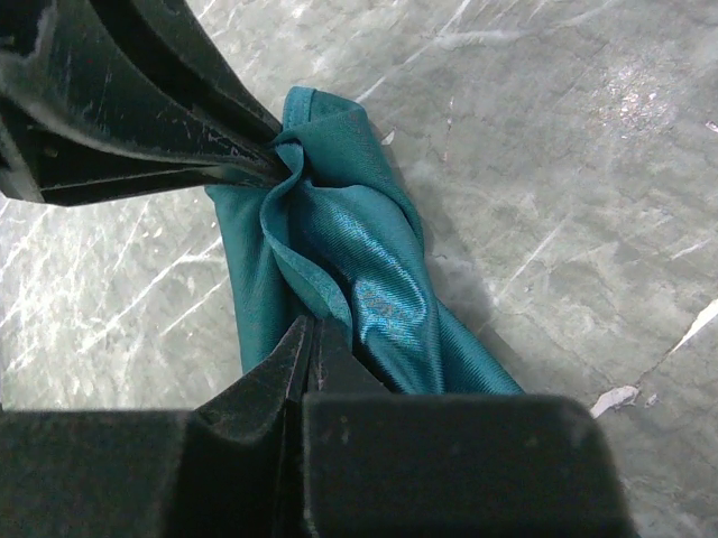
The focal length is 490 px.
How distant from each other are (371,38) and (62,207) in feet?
0.936

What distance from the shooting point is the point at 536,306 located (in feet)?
0.398

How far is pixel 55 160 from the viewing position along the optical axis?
0.126 m

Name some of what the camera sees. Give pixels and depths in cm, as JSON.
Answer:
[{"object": "napkin", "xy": [358, 258], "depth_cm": 13.9}]

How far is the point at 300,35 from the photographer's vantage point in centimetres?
20.7

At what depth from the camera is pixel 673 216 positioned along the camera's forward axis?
0.352ft

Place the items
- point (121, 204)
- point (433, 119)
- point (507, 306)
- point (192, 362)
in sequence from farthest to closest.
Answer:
point (121, 204) > point (192, 362) > point (433, 119) > point (507, 306)

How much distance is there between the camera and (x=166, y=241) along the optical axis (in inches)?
9.51

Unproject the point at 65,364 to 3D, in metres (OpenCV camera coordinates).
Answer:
(-0.179, 0.058, 0.287)

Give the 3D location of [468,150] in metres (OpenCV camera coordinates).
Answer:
(0.032, -0.034, 0.143)

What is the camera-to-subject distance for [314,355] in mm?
111

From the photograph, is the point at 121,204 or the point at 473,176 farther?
the point at 121,204

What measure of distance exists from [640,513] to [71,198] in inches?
6.45

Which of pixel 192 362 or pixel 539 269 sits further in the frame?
pixel 192 362

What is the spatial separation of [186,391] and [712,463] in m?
0.179

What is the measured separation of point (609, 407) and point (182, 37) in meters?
0.128

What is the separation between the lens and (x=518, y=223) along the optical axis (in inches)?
5.06

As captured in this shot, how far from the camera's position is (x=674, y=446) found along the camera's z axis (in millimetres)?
99
